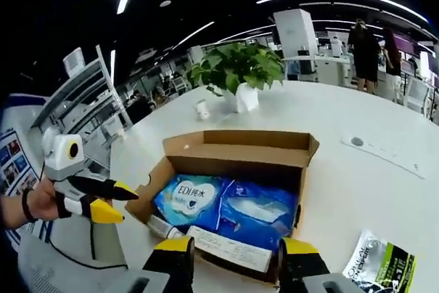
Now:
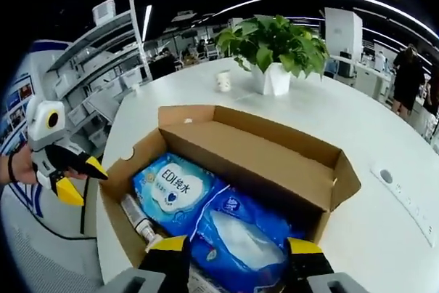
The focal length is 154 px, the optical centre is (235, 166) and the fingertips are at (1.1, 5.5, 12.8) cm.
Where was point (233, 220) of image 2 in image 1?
[244, 201]
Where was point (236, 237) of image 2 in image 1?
[250, 210]
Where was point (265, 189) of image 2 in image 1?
[260, 172]
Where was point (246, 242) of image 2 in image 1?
[258, 210]
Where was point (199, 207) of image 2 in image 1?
[217, 201]
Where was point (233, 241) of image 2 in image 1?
[249, 213]
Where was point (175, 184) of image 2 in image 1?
[192, 193]
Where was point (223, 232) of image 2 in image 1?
[240, 209]
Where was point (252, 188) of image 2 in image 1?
[250, 176]
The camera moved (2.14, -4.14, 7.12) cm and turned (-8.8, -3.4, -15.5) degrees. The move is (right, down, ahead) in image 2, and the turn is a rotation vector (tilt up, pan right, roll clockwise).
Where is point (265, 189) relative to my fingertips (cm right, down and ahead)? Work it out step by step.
Match in image 1: (260, 172)
Lens distortion: small
Corrected for the turn = (260, 172) rotated by (8.8, 3.4, 15.5) degrees = (270, 156)
Parallax in y = 156 - 189 = -33 px
Pixels from centre = 156 - 166 = -10 px
Depth = (focal length * move down - pixels from centre * move ahead) / parallax = (154 * (-4.14) - (-10) * 7.12) / (-33) = (-637.56 - (-71.2)) / (-33) = -566.36 / (-33) = 17.2 cm
Right of the camera = (x - centre x) * depth / focal length = (265 - 235) * 17.2 / 154 = 3.4 cm
Down from the camera = (y - centre y) * depth / focal length = (189 - 166) * 17.2 / 154 = 2.6 cm
Offset = (right, down, depth) - fingertips = (3.4, 2.6, 17.2) - (1.1, 5.5, 12.8) = (2.3, -2.9, 4.4) cm
Between the fingers? no
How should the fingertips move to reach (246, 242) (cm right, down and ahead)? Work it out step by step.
Match in image 1: (258, 210)
Lens distortion: too large to triangulate
Estimated depth ~ 14.6 cm
Right of the camera ~ 1.1 cm
Down from the camera ~ 7.9 cm
Offset = (right, down, depth) - fingertips = (1.1, 7.9, 14.6) - (1.1, 5.5, 12.8) = (0.0, 2.4, 1.8) cm
Between the fingers? no
